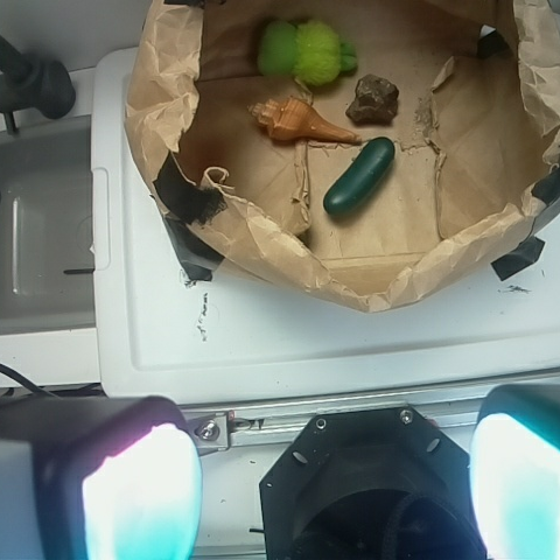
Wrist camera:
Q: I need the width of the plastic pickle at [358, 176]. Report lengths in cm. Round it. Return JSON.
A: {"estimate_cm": 3}
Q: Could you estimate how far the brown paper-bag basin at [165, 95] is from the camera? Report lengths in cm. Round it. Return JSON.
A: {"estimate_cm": 19}
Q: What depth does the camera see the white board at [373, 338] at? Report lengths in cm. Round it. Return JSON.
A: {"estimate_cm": 29}
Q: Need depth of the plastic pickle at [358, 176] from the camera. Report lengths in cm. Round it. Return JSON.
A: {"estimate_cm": 28}
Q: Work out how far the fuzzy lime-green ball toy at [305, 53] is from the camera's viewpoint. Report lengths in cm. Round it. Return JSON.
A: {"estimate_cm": 27}
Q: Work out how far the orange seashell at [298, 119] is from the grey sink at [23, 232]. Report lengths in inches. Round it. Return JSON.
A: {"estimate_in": 10}
